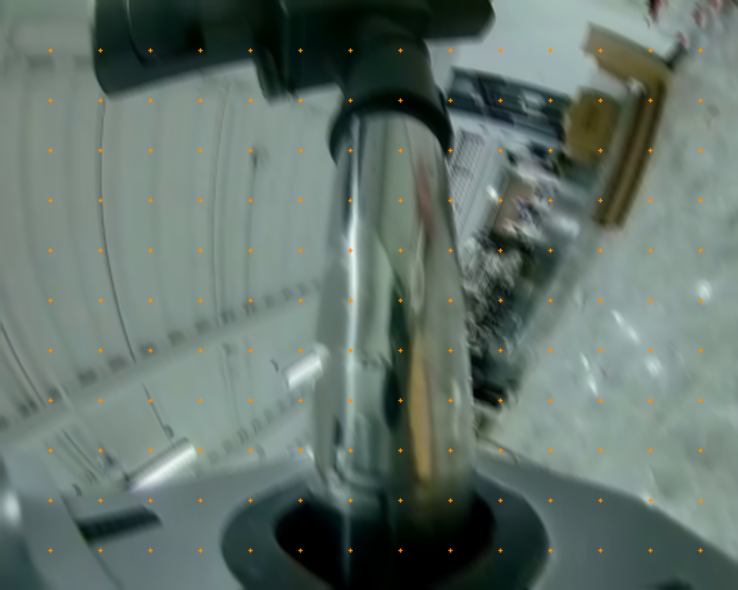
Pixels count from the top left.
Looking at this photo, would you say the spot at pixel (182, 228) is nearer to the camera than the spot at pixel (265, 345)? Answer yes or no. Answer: yes
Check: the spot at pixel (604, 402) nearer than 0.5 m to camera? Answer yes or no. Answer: no
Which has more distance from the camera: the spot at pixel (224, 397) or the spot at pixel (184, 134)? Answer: The spot at pixel (224, 397) sits farther back.
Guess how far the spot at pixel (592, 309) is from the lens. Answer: Estimated at 2.02 m.
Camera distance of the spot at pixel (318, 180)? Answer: It's about 2.45 m away.
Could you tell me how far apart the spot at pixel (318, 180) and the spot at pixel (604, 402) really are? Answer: ~3.02 m
